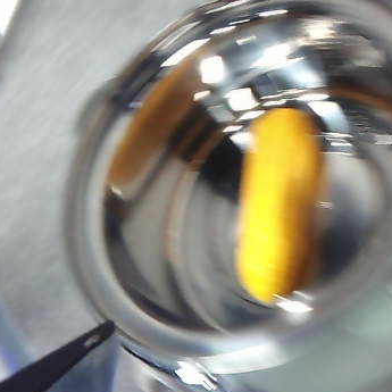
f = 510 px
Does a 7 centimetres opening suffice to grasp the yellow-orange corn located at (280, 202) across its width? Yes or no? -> Yes
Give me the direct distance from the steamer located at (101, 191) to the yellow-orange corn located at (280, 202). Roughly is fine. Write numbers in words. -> Eleven centimetres
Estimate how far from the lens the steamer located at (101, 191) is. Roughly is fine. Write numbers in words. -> Thirty-two centimetres
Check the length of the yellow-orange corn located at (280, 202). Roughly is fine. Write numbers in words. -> Thirteen centimetres
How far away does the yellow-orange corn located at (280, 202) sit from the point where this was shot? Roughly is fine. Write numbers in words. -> Thirty-one centimetres
